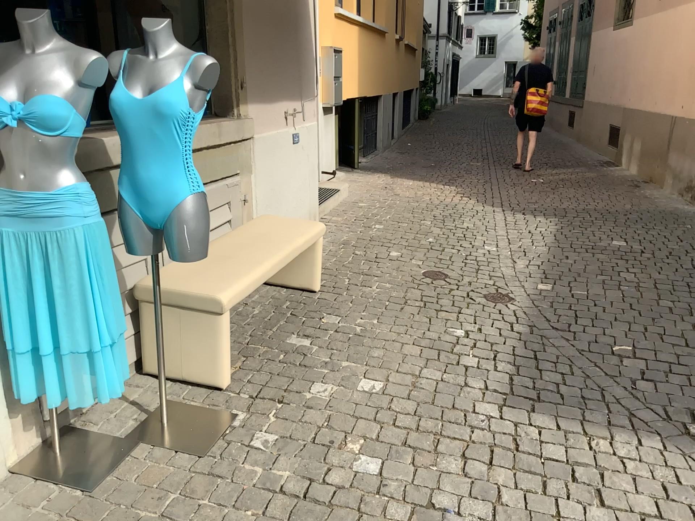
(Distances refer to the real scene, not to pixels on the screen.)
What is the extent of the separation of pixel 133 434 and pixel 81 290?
2.46ft

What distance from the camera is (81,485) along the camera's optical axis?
2014 millimetres

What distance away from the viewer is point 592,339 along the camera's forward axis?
11.0 feet

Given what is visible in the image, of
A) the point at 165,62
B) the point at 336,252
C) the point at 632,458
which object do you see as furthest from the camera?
the point at 336,252

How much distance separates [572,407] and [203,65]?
7.10 ft

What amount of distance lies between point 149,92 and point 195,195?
369mm

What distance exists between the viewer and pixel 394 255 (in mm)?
4652

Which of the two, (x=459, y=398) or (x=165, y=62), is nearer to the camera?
(x=165, y=62)

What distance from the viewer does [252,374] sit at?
281cm

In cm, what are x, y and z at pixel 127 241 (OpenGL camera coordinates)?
(-84, 8, -226)

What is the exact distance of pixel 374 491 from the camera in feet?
6.83

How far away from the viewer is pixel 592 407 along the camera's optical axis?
2686 millimetres

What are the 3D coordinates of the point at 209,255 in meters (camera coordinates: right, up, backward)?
(-0.67, 0.03, -2.93)

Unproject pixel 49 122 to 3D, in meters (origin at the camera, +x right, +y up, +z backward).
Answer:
(-0.85, 0.40, -1.69)

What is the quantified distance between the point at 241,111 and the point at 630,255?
344 cm

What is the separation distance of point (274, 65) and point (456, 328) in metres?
2.13

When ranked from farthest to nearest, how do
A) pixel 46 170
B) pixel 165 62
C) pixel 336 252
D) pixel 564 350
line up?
pixel 336 252 > pixel 564 350 > pixel 165 62 > pixel 46 170

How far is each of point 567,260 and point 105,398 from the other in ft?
12.6

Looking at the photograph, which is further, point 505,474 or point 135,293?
point 135,293

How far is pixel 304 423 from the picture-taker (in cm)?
245

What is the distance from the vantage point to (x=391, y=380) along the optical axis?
9.26 ft

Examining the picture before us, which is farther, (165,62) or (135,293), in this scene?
(135,293)

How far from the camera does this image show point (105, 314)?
6.32 feet
